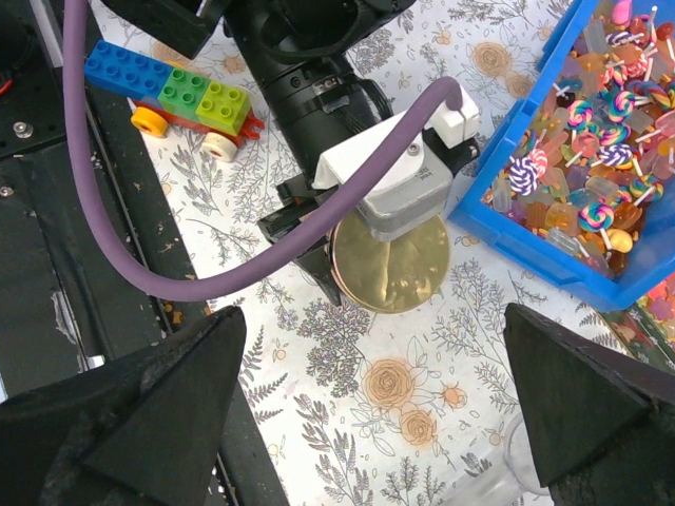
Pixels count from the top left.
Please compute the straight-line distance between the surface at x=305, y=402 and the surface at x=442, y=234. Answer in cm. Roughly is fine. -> roughly 17 cm
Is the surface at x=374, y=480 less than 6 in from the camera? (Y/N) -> N
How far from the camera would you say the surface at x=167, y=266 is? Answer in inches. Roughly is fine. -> roughly 16 in
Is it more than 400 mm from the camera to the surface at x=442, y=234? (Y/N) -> N
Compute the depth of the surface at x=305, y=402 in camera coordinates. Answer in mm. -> roughly 367 mm
